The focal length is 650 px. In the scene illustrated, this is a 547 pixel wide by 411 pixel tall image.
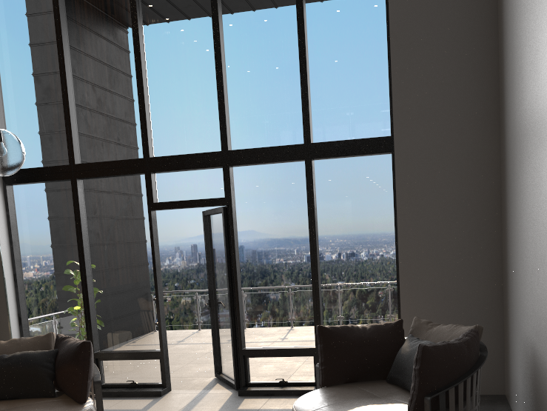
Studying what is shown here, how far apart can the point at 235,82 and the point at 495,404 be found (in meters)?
4.06

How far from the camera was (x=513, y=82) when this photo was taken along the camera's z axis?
503cm

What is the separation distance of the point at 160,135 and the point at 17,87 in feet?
5.70

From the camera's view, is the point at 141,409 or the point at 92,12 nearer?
the point at 141,409

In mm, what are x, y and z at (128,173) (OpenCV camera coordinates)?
(-1522, -319, 7045)

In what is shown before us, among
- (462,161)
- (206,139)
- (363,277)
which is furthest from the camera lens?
(206,139)

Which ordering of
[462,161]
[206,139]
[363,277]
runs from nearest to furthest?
[462,161] → [363,277] → [206,139]

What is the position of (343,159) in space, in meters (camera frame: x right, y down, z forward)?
(0.70, -0.45, 6.61)

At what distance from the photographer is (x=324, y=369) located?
5.07 m

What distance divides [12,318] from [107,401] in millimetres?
1502

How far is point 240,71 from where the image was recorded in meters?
6.89

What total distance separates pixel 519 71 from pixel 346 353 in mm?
2414

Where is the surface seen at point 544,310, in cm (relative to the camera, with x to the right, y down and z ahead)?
(159, 61, 369)

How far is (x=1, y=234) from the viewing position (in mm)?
7249

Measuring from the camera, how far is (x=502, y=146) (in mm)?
5865

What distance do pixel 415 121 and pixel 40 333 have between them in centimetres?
472

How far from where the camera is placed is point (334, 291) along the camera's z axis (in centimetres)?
659

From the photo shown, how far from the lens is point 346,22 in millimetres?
6649

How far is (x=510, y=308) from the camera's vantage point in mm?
5397

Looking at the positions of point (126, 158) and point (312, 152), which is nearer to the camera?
point (312, 152)

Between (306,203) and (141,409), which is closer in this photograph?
(141,409)

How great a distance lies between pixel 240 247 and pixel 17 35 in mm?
3339

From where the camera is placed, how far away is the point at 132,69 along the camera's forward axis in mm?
7175
